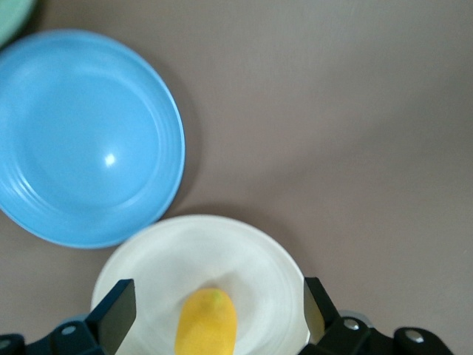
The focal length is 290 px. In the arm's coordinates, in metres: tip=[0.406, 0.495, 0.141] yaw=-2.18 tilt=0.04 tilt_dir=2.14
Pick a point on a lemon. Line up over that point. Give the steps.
Lemon: at (208, 321)
Going straight down, the gripper lands at: (228, 221)
Error right in the image ≈ -0.017 m
Error up in the image ≈ -0.080 m
Image right, in the arm's axes = (cos(yaw), sin(yaw)) = (cos(-2.18), sin(-2.18)) = (-0.572, -0.820)
Image up, in the arm's axes = (-sin(yaw), cos(yaw)) = (0.820, -0.572)
Move = error right × image right + error up × image up = -0.017 × (-0.572, -0.820) + (-0.080) × (0.820, -0.572) = (-0.056, 0.060) m
New position = tip + move = (0.406, 0.495) + (-0.056, 0.060) = (0.350, 0.555) m
Length of the move = √((-0.056)² + 0.060²) = 0.082 m
Lined up before the move (within 0.02 m)? 0.082 ≥ 0.02, so no
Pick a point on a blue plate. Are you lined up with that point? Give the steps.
Blue plate: at (92, 151)
Going straight down, the gripper lands at: (228, 221)
Error right in the image ≈ -0.131 m
Error up in the image ≈ 0.069 m
Image right, in the arm's axes = (cos(yaw), sin(yaw)) = (cos(-2.18), sin(-2.18)) = (-0.572, -0.820)
Image up, in the arm's axes = (-sin(yaw), cos(yaw)) = (0.820, -0.572)
Move = error right × image right + error up × image up = -0.131 × (-0.572, -0.820) + 0.069 × (0.820, -0.572) = (0.132, 0.068) m
New position = tip + move = (0.406, 0.495) + (0.132, 0.068) = (0.538, 0.563) m
Length of the move = √(0.132² + 0.068²) = 0.148 m
Lined up (within 0.02 m)? 0.148 ≥ 0.02, so no
